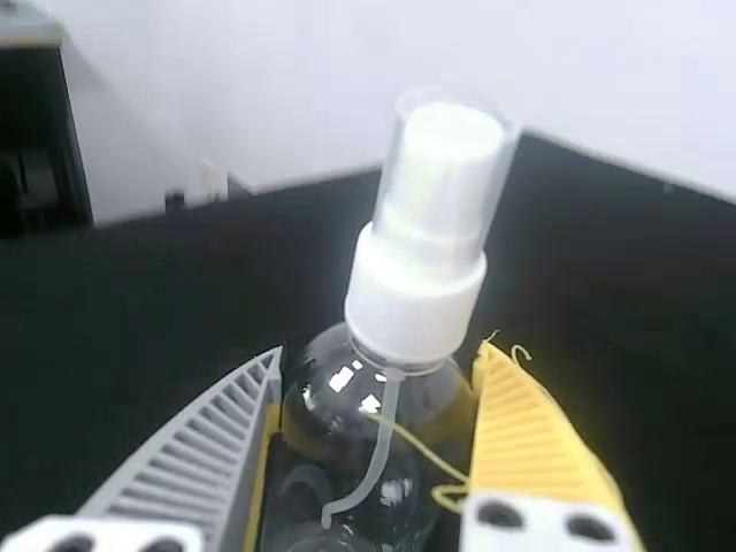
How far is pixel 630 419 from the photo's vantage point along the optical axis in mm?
262

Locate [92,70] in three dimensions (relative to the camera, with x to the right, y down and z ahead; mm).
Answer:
(-799, -603, 1599)

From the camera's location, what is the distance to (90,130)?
170.9 cm

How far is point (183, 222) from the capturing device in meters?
0.42

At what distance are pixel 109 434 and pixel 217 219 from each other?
229mm

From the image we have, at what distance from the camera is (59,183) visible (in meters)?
1.69

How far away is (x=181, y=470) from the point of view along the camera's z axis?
0.09m

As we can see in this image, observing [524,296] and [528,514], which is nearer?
[528,514]

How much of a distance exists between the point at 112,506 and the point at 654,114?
723mm

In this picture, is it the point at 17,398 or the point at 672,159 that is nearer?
the point at 17,398

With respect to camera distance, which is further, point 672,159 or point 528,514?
point 672,159

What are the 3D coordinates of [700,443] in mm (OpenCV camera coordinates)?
(165, 83, 250)

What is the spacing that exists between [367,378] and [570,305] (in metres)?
0.28

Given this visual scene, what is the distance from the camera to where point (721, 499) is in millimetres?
222

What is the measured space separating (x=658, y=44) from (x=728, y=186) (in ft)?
0.60

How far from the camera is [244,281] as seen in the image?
0.35m

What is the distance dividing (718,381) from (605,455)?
0.10 meters

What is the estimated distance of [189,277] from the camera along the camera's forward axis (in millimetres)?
351

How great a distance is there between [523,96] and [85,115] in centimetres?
146.8

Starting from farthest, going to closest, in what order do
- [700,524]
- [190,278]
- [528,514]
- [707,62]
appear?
[707,62] > [190,278] > [700,524] > [528,514]

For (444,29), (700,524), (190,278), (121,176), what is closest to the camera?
(700,524)

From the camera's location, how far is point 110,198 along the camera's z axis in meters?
1.81

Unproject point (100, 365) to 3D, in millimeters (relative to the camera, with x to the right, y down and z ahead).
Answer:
(-132, 50, 273)
